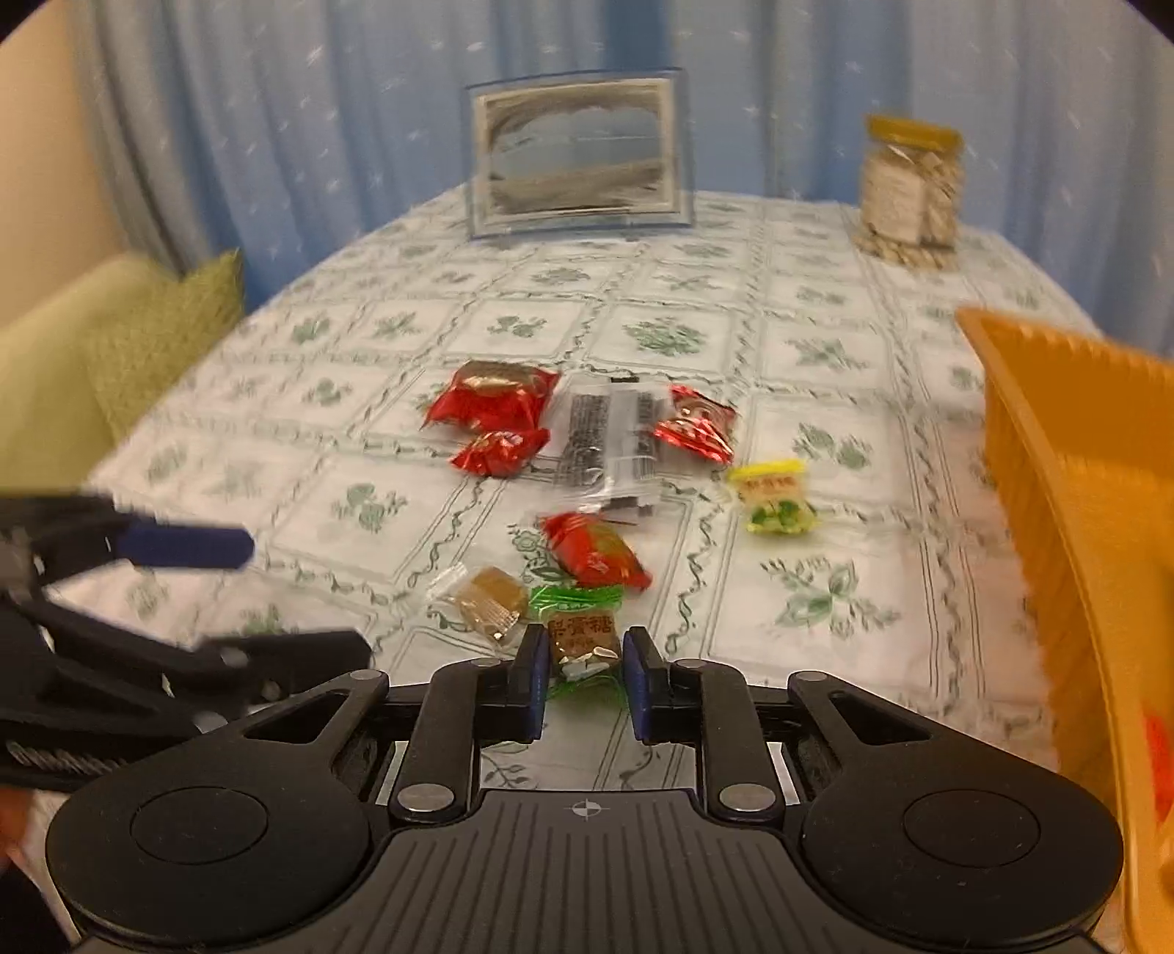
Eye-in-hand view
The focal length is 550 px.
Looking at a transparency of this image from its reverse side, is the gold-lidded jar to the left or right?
Left
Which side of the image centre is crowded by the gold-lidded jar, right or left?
Right
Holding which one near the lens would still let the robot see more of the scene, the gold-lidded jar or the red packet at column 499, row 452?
The red packet
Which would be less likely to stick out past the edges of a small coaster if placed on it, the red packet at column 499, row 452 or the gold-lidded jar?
The red packet
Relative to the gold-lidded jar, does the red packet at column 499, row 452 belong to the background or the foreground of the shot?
The foreground
